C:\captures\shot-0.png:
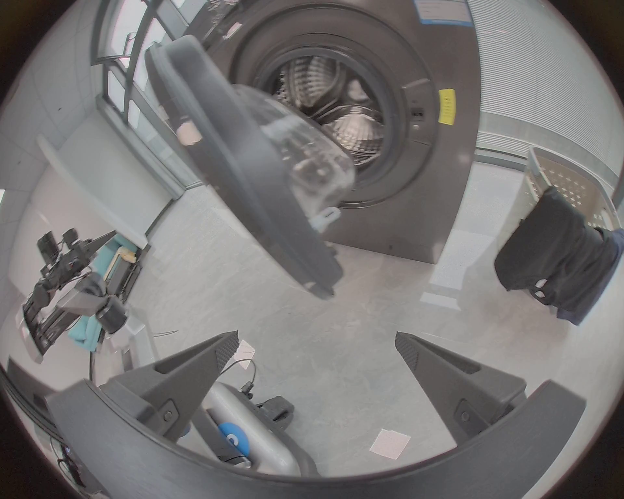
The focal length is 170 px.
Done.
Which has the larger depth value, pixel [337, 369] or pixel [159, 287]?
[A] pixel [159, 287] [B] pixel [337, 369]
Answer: [A]
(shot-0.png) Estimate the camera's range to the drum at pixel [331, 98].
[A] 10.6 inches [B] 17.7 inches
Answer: [B]
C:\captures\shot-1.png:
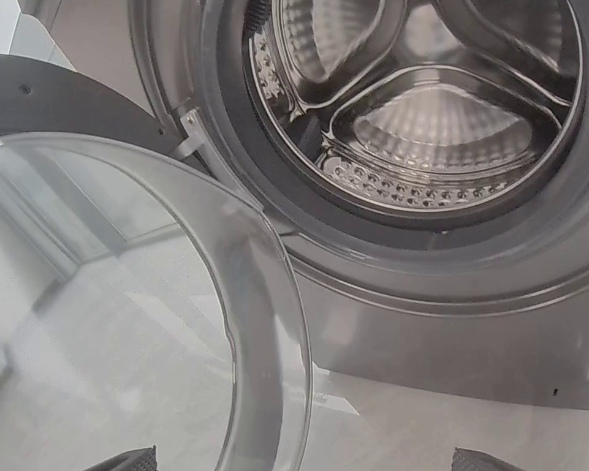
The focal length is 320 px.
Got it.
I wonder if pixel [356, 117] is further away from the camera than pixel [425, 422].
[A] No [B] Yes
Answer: [B]
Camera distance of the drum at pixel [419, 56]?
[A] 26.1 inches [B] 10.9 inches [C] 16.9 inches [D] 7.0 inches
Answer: [C]
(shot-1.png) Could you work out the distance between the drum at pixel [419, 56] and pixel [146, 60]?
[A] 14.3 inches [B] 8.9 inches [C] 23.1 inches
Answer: [A]
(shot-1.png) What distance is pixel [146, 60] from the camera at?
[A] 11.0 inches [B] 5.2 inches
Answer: [A]
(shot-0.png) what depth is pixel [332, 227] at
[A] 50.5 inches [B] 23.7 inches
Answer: [B]
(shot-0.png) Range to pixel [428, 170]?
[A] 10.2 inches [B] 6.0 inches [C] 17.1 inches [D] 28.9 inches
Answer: [A]
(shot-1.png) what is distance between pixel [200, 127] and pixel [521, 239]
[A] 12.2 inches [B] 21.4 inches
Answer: [A]
